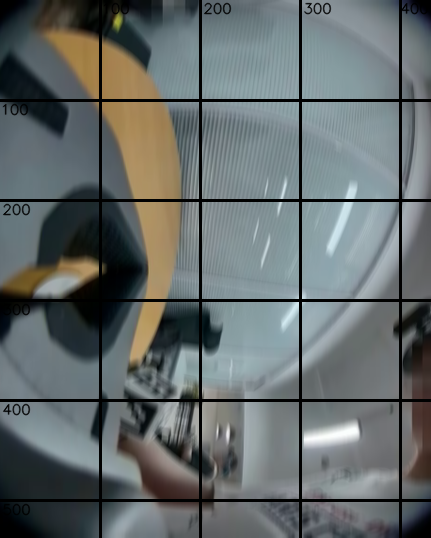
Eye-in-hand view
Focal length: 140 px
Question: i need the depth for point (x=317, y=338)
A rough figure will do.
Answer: about 55 inches

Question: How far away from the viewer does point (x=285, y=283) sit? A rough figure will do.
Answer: about 40 inches

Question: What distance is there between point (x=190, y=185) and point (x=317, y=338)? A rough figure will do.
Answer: about 79 inches

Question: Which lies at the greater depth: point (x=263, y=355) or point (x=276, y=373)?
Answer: point (x=276, y=373)

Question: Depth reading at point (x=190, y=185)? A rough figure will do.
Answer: about 29 inches

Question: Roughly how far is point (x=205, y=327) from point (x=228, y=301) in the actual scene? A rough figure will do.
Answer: about 13 inches

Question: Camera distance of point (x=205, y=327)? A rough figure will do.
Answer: about 47 inches

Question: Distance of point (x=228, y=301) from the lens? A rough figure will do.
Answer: about 45 inches

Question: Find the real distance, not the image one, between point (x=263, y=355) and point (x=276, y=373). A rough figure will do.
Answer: about 36 inches

